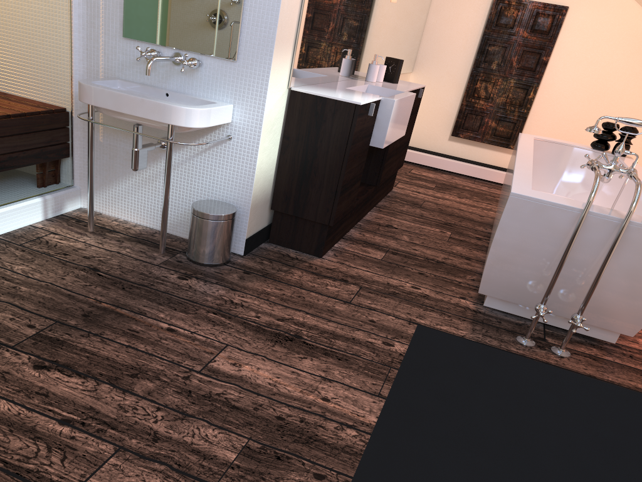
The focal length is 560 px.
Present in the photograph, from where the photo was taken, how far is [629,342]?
8.99 ft

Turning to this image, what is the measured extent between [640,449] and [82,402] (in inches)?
61.0

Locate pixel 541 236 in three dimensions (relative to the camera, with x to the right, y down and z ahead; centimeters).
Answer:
(96, -12, 241)

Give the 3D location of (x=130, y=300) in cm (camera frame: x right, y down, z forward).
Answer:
(-79, 16, 231)

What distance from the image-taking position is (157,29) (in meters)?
2.59

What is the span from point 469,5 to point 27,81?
4.15 meters

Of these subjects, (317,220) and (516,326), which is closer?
(516,326)

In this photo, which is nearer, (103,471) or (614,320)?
(103,471)

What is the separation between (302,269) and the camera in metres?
2.88

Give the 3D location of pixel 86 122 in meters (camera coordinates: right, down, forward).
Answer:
(-1.23, -0.74, 2.92)

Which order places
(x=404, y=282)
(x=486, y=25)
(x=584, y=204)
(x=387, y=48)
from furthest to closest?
(x=486, y=25)
(x=387, y=48)
(x=404, y=282)
(x=584, y=204)

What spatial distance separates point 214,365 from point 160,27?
5.29 feet

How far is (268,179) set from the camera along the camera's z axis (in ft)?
9.50

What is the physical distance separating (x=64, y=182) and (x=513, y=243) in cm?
232

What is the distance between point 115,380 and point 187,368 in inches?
9.6

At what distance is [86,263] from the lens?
2.53 metres

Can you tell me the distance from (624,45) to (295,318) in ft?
14.3

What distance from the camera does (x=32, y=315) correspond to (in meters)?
2.09

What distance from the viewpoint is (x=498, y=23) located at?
5.15m

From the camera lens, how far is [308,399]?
1.92 m

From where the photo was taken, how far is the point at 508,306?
2.75m

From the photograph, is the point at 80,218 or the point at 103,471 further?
the point at 80,218

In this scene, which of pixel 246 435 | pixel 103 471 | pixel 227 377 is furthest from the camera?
pixel 227 377
